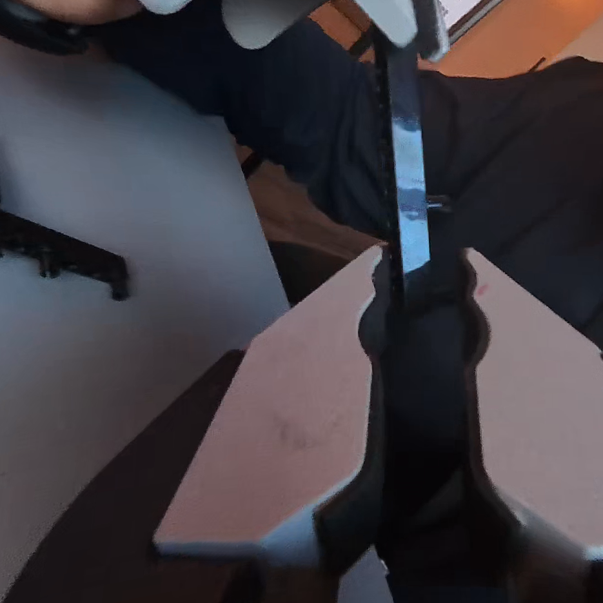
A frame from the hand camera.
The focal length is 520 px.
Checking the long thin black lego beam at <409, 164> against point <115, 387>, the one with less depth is the long thin black lego beam at <409, 164>.
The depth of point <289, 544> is 67 mm.
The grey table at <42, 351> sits 174 mm from the camera.
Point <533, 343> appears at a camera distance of 89 mm.
